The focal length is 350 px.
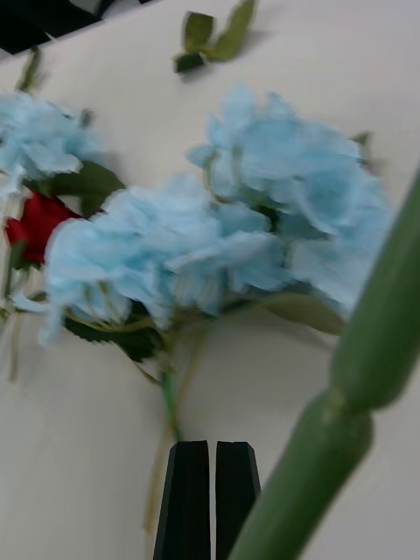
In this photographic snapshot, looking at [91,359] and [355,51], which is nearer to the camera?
[355,51]

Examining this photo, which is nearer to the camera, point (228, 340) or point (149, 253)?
point (149, 253)

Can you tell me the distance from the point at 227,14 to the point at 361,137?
238 mm

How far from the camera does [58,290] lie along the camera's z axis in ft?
0.592

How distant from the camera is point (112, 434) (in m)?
0.290

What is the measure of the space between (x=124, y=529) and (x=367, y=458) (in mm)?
190

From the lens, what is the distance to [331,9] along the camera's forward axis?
0.283 meters

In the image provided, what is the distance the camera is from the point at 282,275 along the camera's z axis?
0.633ft

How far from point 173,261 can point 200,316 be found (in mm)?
53

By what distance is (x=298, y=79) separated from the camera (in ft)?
0.927

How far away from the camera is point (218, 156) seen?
0.220 metres

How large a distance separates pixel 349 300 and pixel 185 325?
97 mm

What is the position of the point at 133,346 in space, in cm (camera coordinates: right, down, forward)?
(-4.8, 4.4, 22.9)

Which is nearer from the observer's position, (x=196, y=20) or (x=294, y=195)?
(x=294, y=195)

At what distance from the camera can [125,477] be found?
0.885ft

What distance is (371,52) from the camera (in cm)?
25.1

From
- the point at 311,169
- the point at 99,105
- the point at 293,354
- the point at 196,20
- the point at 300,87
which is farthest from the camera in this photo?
the point at 99,105

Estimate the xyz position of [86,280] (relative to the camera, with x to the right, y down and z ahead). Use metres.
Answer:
(-0.060, 0.000, 0.174)

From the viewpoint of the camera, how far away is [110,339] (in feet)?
0.705

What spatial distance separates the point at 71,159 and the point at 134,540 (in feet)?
1.103

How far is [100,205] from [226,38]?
213 millimetres

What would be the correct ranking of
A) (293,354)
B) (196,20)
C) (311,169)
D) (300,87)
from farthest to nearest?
(196,20)
(300,87)
(293,354)
(311,169)

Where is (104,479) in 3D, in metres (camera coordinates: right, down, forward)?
(-0.083, 0.164, 0.281)
